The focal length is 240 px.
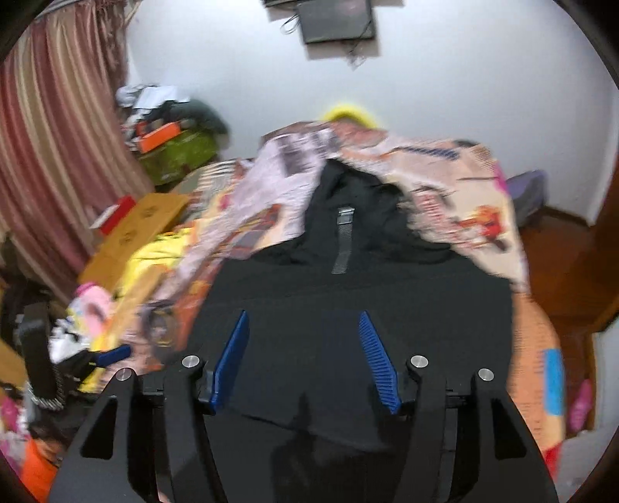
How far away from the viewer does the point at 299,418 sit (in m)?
0.207

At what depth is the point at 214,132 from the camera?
154.2cm

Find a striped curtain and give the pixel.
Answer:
[50,128]

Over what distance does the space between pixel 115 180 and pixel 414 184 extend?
1857 mm

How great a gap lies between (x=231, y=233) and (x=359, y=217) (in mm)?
335

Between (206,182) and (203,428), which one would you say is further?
(206,182)

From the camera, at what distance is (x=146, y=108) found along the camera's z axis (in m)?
1.085

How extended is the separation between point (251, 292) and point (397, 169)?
1.553 feet

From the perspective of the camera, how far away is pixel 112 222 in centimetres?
88.9

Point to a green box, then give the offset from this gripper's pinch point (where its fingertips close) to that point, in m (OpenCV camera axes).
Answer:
[178, 154], offset (-0.807, -0.703, 1.181)

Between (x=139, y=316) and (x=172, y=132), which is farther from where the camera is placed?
(x=172, y=132)

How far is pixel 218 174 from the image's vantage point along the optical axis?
102.1 centimetres

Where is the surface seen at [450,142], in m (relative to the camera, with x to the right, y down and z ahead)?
(0.458, -0.351, 0.573)

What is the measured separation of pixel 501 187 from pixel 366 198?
49.5 cm

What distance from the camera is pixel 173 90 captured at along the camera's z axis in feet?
3.695

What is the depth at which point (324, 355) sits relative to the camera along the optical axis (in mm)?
263

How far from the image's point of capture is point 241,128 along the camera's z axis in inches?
58.89

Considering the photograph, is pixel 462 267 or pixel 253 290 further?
pixel 253 290

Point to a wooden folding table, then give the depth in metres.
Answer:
(135, 228), 0.740 metres

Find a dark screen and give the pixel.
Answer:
[336, 19]

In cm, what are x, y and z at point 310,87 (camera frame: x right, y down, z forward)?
(5.0, -99.6, 115.4)
